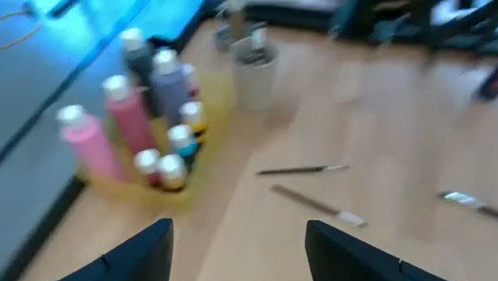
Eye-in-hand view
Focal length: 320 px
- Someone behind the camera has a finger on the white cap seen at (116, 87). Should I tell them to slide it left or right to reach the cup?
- right
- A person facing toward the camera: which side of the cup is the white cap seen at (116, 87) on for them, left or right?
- right
